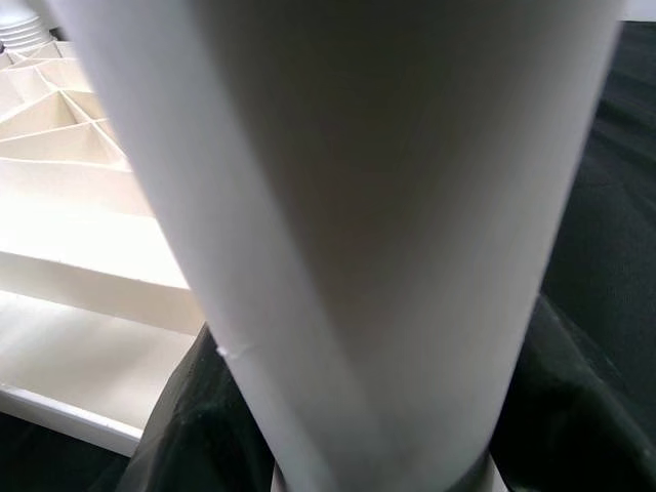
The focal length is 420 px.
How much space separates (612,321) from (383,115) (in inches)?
8.70

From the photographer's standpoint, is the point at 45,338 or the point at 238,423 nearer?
the point at 238,423

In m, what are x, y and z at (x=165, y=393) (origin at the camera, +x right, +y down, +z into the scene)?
(-0.025, 0.024, 0.064)

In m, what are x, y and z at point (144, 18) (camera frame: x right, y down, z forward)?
(-0.019, -0.023, 0.042)

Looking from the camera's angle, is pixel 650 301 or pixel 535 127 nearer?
pixel 535 127

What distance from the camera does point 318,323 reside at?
0.188ft

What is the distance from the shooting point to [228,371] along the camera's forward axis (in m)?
0.06

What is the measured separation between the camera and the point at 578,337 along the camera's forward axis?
0.06m

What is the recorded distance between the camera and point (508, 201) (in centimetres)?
5.4

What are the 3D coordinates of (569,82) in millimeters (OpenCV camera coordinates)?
(29, -19, 49)

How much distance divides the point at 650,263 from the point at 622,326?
0.214 ft

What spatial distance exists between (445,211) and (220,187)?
1.10 inches

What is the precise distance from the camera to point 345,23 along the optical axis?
40mm

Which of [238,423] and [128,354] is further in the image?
[128,354]

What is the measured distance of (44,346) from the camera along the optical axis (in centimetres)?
21.2

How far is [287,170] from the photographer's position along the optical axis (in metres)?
0.05

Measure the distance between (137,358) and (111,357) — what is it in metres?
0.01

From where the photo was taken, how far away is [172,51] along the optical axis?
0.143 ft

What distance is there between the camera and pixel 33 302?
9.29 inches
